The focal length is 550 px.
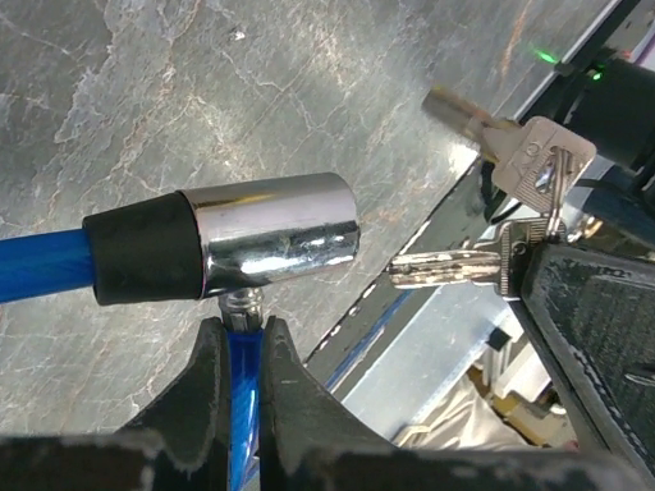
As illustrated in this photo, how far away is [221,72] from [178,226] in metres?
0.073

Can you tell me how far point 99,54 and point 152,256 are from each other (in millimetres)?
59

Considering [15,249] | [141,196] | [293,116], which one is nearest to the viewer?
[15,249]

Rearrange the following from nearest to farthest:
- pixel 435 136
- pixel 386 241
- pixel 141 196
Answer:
pixel 141 196 < pixel 435 136 < pixel 386 241

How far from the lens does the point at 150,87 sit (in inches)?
5.74

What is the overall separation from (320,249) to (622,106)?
0.336m

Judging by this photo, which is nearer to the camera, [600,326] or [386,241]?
[600,326]

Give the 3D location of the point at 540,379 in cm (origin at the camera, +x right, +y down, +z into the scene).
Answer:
(37.3, 23.8, 103.3)

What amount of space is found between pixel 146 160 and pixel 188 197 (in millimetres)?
54

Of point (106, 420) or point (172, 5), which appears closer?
point (172, 5)

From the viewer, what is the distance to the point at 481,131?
132 millimetres

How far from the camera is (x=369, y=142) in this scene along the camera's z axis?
0.835 ft

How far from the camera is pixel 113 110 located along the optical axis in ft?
0.461

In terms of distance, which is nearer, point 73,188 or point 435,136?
point 73,188

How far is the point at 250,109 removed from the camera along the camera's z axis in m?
0.181

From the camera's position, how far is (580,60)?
1.312ft

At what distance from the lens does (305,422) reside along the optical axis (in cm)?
7.7

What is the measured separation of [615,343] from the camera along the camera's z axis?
0.132m

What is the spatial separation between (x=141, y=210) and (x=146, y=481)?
84 millimetres

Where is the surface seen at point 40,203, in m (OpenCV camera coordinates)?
(-0.076, -0.011, 0.139)

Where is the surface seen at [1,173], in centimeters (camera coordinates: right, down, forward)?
(-7.9, -1.8, 12.5)

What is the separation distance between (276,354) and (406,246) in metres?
0.270

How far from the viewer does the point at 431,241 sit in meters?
0.396
